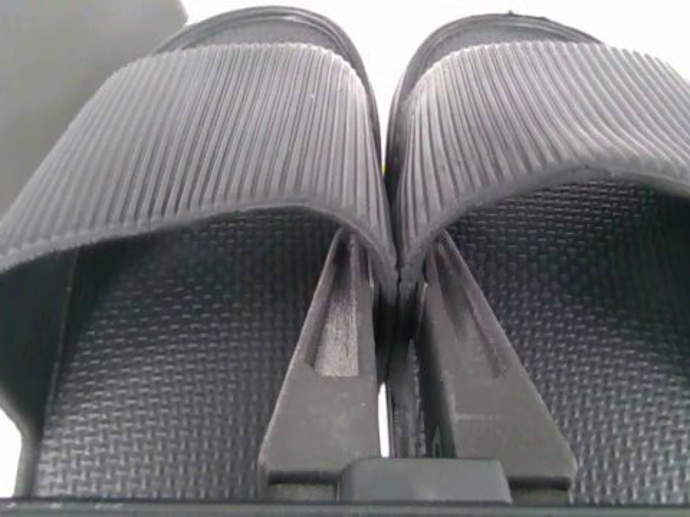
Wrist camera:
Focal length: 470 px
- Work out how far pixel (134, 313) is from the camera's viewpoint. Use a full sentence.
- The range from the camera to pixel (134, 313) is 4.6 inches.
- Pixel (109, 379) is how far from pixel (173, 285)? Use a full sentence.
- The vector from pixel (173, 285) to pixel (109, 379) has a length of 1.0 inches.
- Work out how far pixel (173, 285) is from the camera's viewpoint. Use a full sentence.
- Pixel (173, 285) lies at roughly 4.7 inches from the camera.
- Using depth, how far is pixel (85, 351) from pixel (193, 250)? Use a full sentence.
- The straight-line distance between pixel (85, 351) and pixel (193, 250) is 1.4 inches.
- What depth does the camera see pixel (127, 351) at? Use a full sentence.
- In camera coordinates, pixel (127, 351) has a depth of 4.4 inches.
